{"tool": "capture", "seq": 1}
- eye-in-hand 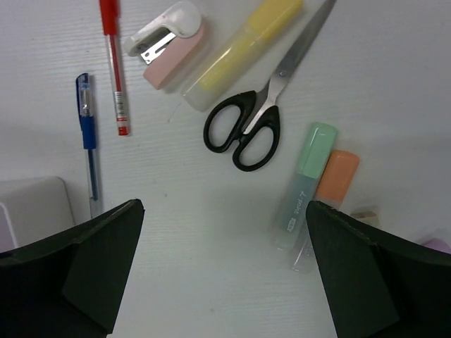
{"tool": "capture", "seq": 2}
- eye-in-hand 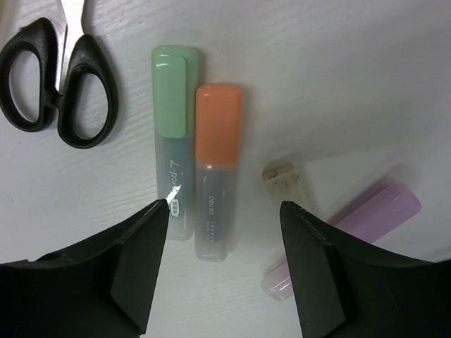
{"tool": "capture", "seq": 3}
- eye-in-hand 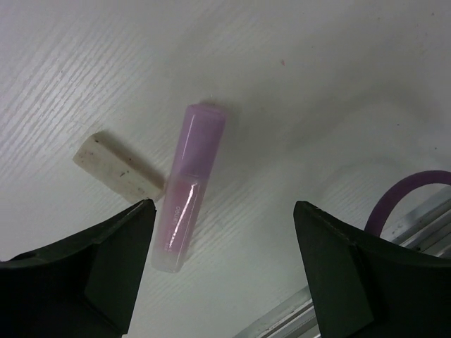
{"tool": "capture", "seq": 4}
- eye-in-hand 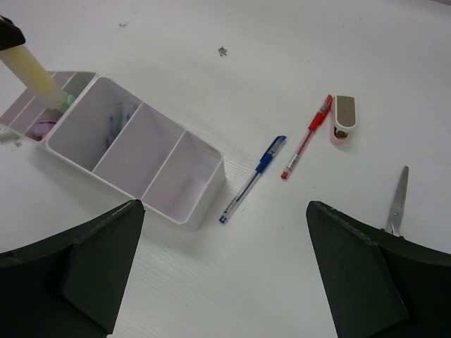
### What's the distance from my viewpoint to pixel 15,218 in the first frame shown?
7.9 inches

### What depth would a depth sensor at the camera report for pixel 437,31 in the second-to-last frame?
6.1 inches

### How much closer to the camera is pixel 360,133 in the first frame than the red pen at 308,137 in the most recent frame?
6.0 inches

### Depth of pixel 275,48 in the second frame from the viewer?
5.6 inches

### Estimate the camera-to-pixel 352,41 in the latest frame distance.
17.7 inches

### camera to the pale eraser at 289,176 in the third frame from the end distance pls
6.3 inches

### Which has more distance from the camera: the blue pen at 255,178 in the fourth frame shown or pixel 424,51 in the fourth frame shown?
pixel 424,51 in the fourth frame shown

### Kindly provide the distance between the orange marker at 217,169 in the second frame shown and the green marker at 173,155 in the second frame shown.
1.0 inches

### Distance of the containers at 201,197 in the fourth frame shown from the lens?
11.8 inches

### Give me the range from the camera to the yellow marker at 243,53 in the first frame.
8.5 inches

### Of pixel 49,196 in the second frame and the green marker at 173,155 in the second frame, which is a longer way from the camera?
pixel 49,196 in the second frame

